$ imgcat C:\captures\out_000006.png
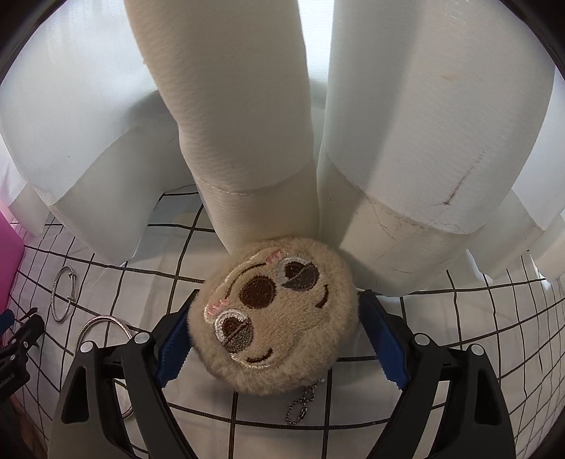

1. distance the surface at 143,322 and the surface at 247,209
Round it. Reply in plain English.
The surface at 143,322 and the surface at 247,209 are 10cm apart.
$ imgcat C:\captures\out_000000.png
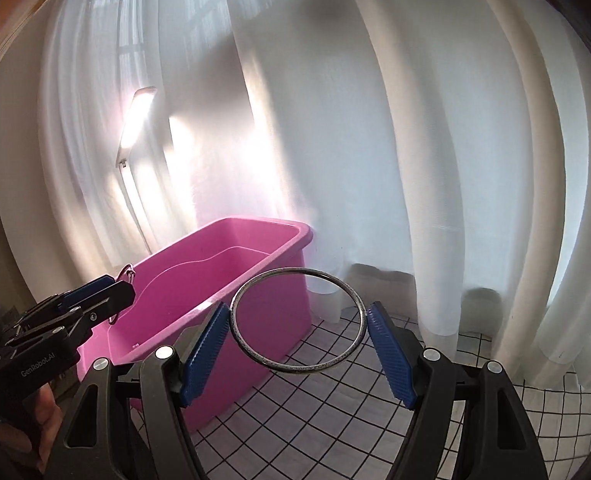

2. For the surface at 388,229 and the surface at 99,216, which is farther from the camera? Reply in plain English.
Out of the surface at 388,229 and the surface at 99,216, the one further from the camera is the surface at 99,216.
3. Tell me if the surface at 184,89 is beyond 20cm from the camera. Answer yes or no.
Yes
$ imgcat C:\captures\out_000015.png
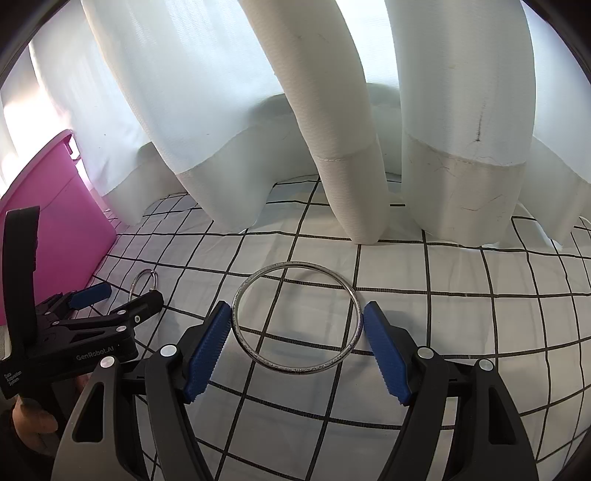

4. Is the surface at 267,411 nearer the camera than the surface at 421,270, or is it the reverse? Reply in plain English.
Comparing the surface at 267,411 and the surface at 421,270, the smaller distance from the camera belongs to the surface at 267,411.
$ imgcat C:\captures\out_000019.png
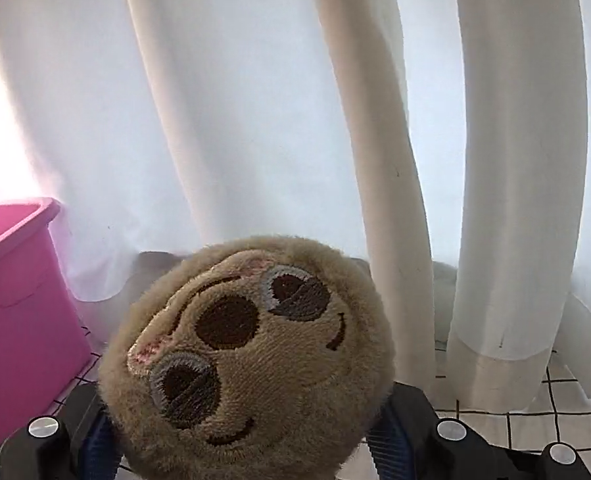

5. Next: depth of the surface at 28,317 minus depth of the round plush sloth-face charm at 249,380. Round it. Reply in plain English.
The depth offset of the surface at 28,317 relative to the round plush sloth-face charm at 249,380 is 24cm.
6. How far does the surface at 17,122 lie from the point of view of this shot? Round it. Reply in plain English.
Looking through the camera, the surface at 17,122 is about 31cm away.
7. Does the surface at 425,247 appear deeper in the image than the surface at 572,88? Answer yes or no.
Yes
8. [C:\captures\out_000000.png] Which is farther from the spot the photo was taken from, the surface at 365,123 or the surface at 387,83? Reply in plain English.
In terms of distance to the camera, between the surface at 365,123 and the surface at 387,83 the larger belongs to the surface at 365,123.
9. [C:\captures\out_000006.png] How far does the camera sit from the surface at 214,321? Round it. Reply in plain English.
Along the camera's viewing axis, the surface at 214,321 is 8cm out.
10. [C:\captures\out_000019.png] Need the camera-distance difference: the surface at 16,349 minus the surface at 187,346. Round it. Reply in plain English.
The depth offset of the surface at 16,349 relative to the surface at 187,346 is 22cm.
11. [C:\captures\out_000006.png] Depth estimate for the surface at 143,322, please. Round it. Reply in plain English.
The distance between the camera and the surface at 143,322 comes out to 11cm.
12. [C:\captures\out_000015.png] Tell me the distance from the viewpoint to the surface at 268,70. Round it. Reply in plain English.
The surface at 268,70 has a depth from the camera of 15cm.
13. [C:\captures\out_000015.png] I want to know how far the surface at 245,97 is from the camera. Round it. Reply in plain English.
The camera is separated from the surface at 245,97 by 17cm.
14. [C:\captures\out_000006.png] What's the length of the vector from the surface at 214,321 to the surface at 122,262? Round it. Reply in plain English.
The distance of the surface at 214,321 from the surface at 122,262 is about 10cm.
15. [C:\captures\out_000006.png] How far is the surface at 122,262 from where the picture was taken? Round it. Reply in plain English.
The distance between the camera and the surface at 122,262 comes out to 13cm.
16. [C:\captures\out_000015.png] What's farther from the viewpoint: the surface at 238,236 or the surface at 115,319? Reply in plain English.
Given the surface at 238,236 and the surface at 115,319, the farther one from the lens is the surface at 238,236.
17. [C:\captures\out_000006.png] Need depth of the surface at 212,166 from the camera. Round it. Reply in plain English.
Relative to the camera, the surface at 212,166 sits at a depth of 7cm.
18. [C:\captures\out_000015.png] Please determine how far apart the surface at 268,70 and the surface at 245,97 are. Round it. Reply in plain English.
As the crow flies, the surface at 268,70 to the surface at 245,97 is 3cm.
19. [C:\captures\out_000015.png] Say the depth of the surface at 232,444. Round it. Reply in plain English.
The surface at 232,444 sits 9cm from the camera.
